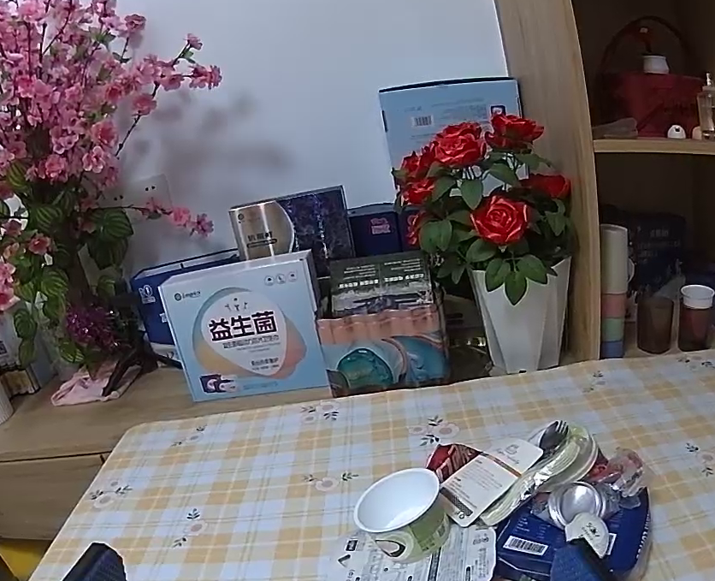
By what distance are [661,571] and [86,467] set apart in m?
0.964

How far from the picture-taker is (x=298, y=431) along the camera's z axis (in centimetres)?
74.5

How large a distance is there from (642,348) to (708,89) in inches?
19.93

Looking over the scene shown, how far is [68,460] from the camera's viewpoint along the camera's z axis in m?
0.883

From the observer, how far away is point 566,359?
88.5 cm

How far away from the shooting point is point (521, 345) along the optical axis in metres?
0.840

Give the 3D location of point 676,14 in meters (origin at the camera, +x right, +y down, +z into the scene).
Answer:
(0.700, -0.653, 0.898)

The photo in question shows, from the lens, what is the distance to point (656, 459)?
546 millimetres

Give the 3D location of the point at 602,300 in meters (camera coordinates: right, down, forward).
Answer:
(0.412, 0.003, 0.822)

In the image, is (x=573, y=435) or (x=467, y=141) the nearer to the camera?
(x=573, y=435)

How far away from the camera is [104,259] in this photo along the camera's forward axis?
1167 millimetres

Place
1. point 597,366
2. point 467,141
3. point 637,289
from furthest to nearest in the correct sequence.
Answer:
point 637,289 > point 597,366 > point 467,141

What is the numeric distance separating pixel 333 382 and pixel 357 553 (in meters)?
0.402

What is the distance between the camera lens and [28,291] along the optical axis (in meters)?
1.038

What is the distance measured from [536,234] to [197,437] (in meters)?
0.614

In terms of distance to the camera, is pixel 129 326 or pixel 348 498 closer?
pixel 348 498

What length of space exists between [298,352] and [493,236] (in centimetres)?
40.7

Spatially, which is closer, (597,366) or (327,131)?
(597,366)

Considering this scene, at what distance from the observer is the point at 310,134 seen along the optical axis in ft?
3.616

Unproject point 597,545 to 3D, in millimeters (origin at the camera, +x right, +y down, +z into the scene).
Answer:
(208, 205, 374)

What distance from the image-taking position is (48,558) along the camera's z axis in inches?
20.63

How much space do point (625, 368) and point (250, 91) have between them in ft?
2.998

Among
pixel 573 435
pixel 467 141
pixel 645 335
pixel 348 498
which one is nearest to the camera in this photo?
pixel 573 435
